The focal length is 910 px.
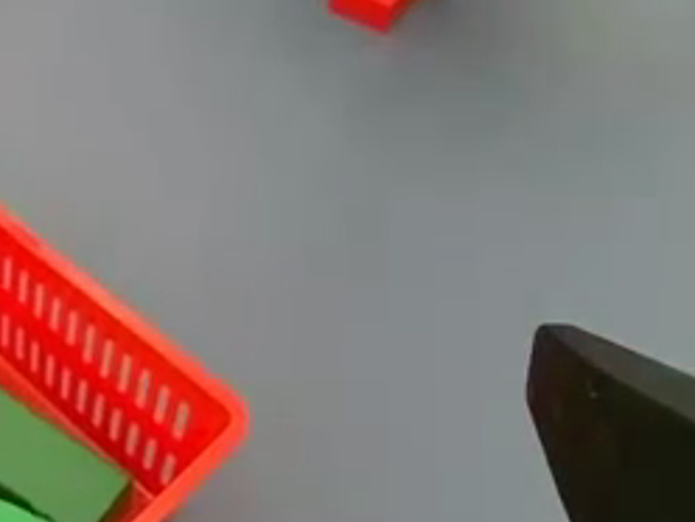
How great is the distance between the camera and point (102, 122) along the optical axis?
360 millimetres

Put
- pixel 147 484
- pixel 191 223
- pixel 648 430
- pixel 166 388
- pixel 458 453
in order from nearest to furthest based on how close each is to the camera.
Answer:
pixel 648 430, pixel 166 388, pixel 147 484, pixel 458 453, pixel 191 223

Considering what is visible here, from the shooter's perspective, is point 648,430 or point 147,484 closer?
point 648,430

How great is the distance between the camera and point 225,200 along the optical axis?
346 mm

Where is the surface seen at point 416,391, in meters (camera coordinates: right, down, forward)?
(0.021, 0.043, 0.310)

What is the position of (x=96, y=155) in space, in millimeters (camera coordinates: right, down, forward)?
(-100, -42, 348)

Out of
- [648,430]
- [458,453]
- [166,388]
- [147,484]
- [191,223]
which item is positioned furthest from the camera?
[191,223]

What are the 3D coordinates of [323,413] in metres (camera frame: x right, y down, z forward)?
(-0.009, 0.049, 0.297)

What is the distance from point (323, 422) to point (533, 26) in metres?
0.246

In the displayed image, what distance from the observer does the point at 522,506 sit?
29.1 centimetres

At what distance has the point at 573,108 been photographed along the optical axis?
419 mm

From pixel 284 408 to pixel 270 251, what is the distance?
0.213ft

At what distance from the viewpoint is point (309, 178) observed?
1.187 feet

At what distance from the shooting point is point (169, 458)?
25.1 cm

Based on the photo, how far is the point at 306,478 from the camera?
281 mm

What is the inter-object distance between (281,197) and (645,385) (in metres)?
0.267

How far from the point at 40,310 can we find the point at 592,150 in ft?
0.813

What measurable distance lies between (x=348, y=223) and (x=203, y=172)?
0.197ft

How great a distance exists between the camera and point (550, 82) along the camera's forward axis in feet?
1.404

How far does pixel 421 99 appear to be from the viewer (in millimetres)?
404

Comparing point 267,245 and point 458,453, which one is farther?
point 267,245

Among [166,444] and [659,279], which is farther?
[659,279]

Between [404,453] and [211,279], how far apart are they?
88mm
